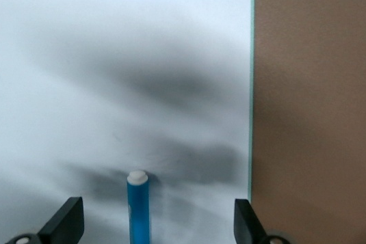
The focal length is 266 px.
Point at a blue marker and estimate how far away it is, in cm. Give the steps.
Position in the image: (137, 221)
Edge pixels: (128, 221), (148, 221)
Span in the image = 148 − 128 = 20 px
Physical span ≈ 1.5 cm
Depth = focal length × physical span ÷ span in the image = 266 × 1.5 ÷ 20 = 19.9 cm
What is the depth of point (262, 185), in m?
0.20
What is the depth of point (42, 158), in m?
0.20
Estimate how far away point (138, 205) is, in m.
0.19
